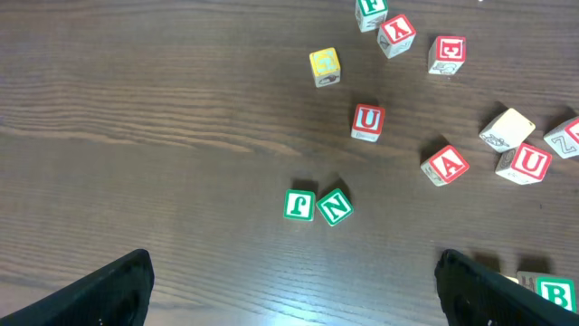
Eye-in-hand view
Relative to the green-framed cube at (555,288), the yellow block at (324,62) is on the left in the image.
The correct sideways move for the gripper to line up with the green-edged block at (335,206) is to the right.
Looking at the image, the green-edged block at (335,206) is positioned relative to the yellow block at (324,62) in this vertical direction: down.
Vertical direction in the photo, the green-framed cube at (555,288) to the green-edged block at (335,206): up.
